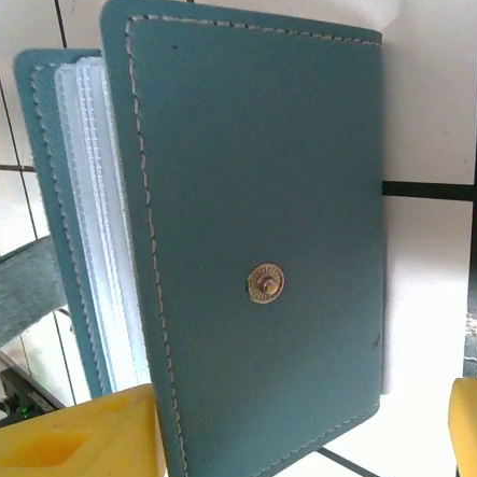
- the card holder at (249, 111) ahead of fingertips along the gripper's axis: 1.7 centimetres
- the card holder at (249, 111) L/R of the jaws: left
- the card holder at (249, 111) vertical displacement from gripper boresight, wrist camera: up 5.9 centimetres
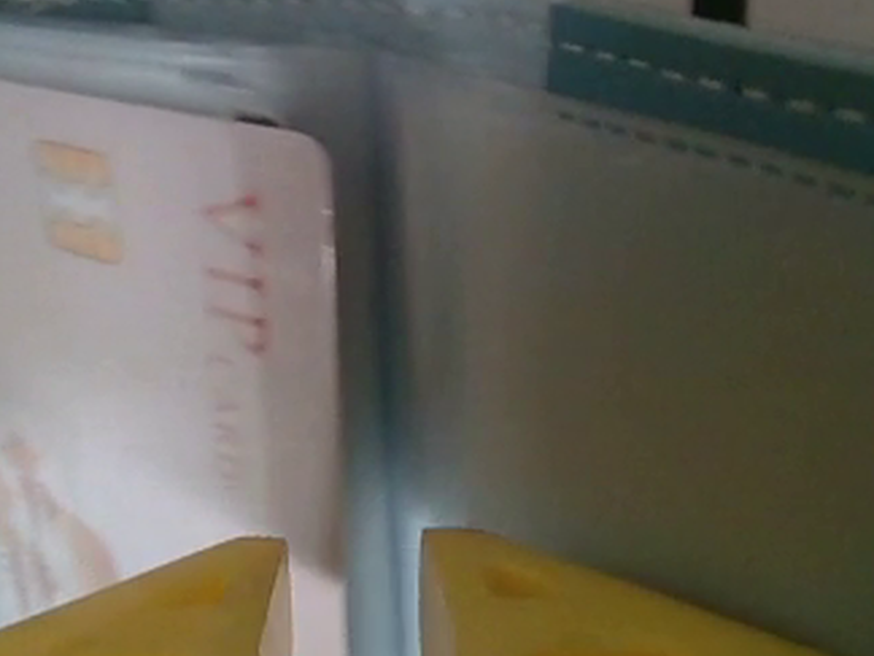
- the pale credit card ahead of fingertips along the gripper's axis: 2.8 centimetres
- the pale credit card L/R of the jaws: left
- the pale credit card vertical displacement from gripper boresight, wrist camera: up 1.7 centimetres
